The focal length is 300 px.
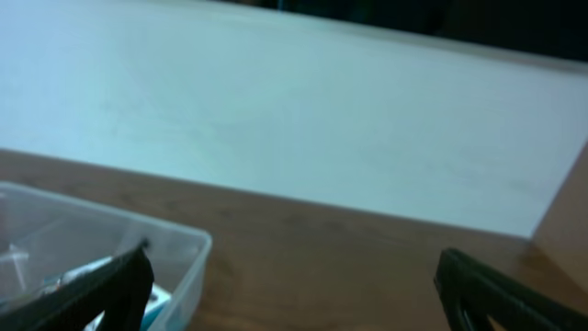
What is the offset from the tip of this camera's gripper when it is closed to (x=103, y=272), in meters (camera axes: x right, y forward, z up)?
(-0.048, -0.019, 0.007)

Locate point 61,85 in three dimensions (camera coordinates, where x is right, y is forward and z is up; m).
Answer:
(-0.477, 0.611, 0.164)

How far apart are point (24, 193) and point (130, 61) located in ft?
1.023

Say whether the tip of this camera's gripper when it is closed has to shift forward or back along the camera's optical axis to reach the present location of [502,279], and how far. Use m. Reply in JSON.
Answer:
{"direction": "back", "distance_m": 0.022}

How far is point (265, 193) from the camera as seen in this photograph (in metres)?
0.675

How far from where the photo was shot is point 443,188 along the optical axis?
64.3cm

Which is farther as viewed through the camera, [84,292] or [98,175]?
[98,175]

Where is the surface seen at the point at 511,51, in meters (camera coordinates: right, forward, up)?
(0.417, 0.560, 0.213)

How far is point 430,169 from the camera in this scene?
628mm

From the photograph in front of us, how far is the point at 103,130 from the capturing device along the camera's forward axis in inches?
25.26

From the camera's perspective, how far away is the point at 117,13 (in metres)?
0.549

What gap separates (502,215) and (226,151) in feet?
2.055

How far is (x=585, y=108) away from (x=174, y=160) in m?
0.831

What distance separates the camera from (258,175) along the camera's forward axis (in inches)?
25.91

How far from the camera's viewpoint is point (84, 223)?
1.303 feet

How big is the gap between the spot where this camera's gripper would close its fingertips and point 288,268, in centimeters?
40.0

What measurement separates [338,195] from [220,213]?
259 millimetres

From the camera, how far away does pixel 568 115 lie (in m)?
0.570

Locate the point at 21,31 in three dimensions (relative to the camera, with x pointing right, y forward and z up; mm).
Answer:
(-523, 573, 257)

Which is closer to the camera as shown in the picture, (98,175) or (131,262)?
(131,262)

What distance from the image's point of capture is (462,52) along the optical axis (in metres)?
0.544

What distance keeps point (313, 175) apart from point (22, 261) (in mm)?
495

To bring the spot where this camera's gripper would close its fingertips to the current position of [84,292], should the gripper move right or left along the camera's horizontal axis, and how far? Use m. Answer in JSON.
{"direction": "left", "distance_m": 0.047}

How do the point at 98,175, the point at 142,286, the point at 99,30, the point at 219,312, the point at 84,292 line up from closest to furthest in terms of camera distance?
the point at 84,292 < the point at 142,286 < the point at 219,312 < the point at 99,30 < the point at 98,175

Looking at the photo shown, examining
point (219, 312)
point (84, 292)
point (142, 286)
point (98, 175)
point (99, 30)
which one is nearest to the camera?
point (84, 292)

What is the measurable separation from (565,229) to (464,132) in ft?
0.944

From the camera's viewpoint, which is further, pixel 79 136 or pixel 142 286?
pixel 79 136
